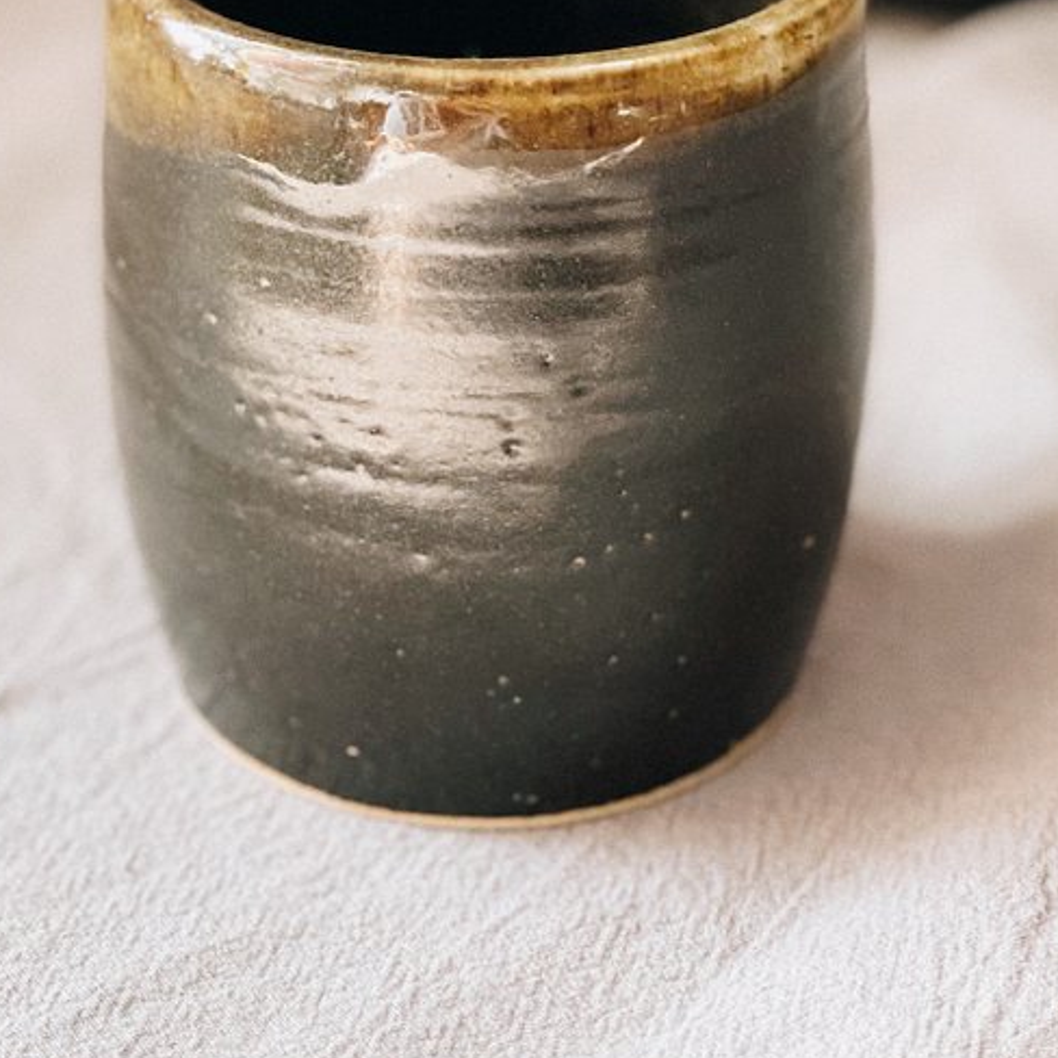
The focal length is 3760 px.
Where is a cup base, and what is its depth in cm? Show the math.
Location: (499, 824)
Opposite edges: (217, 746), (781, 720)
Size in pixels = √((781 - 217)² + (746 - 720)²) = 565 px
Physical size ≈ 6.1 cm
Depth = focal length · physical size / size in pixels = 3760 · 6.1 / 565 = 40.6 cm
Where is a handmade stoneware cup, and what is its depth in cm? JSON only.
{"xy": [488, 306], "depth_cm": 37.2}
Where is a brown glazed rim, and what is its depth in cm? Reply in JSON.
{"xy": [447, 92], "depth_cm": 36.6}
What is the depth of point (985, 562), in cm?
45.2
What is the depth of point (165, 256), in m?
0.39
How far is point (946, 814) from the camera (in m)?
0.41
